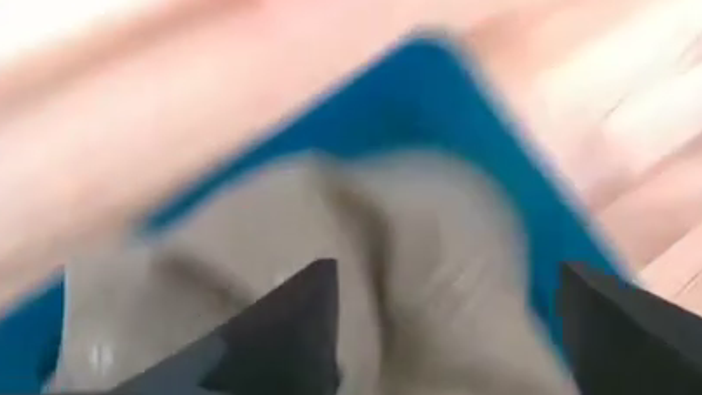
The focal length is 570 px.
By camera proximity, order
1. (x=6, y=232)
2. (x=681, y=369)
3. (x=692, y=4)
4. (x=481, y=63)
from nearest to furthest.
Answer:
(x=681, y=369) < (x=6, y=232) < (x=481, y=63) < (x=692, y=4)

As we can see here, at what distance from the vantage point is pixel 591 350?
0.089m

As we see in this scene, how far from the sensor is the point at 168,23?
1.037 feet

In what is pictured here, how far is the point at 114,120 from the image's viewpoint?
0.995 ft

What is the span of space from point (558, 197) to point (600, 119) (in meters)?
0.108

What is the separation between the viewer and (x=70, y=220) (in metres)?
0.292

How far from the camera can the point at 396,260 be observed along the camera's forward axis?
201 millimetres

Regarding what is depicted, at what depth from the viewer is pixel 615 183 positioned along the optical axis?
1.179 ft

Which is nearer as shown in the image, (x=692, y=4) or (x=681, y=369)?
(x=681, y=369)

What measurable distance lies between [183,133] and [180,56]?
0.043 meters

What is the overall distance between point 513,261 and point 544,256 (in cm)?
7.8

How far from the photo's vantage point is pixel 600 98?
367 millimetres

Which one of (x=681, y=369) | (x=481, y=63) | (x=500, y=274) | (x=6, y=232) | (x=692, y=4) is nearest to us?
(x=681, y=369)

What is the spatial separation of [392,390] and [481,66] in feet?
0.752

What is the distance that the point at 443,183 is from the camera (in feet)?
0.721

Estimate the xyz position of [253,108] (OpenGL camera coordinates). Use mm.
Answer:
(-53, 49, -319)

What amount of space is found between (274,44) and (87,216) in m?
0.135

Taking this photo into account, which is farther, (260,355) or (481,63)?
(481,63)

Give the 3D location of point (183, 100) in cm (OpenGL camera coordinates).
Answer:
(-8.9, 5.3, -31.2)

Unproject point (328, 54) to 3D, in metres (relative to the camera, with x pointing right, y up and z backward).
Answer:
(-0.012, 0.084, -0.332)

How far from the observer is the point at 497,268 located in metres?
0.210

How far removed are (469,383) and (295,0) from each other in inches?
9.39
